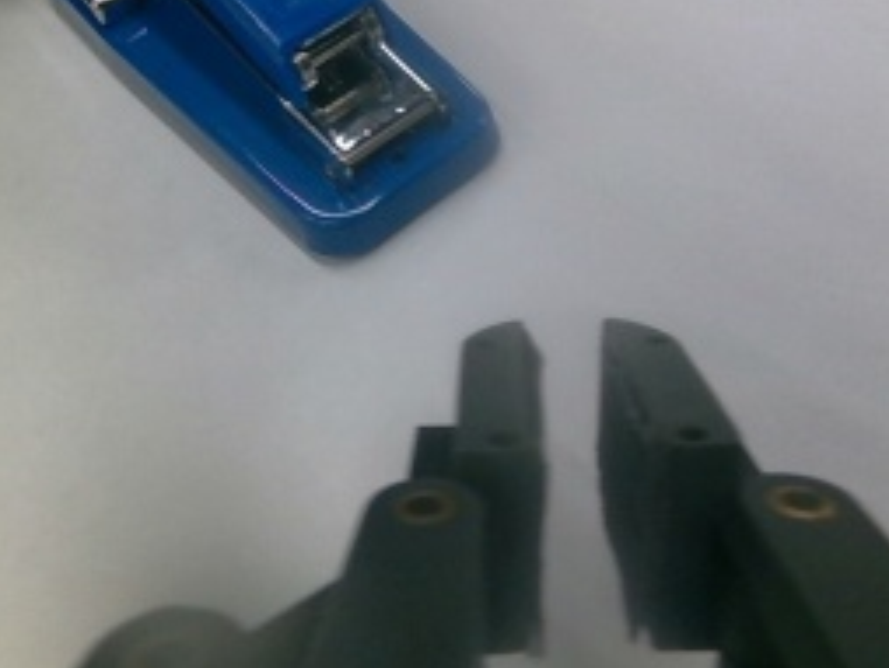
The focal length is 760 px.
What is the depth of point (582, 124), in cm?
17.1
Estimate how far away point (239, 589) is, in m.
0.129
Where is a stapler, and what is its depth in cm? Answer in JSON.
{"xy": [232, 15], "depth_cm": 14.4}
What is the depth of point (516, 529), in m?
0.078
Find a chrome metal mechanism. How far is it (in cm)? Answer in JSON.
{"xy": [369, 99], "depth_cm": 15.1}
